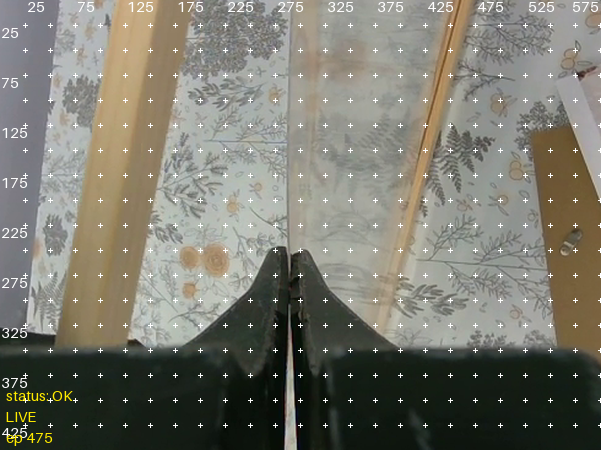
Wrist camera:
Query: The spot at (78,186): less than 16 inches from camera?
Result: no
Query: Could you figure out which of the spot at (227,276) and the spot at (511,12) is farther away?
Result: the spot at (227,276)
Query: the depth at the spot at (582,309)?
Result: ~15.1 inches
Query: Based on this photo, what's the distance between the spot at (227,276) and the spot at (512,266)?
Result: ~11.9 inches
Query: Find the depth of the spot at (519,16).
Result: ~15.6 inches
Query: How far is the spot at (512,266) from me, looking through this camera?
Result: ~16.1 inches
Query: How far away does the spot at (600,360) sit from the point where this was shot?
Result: ~14.9 inches
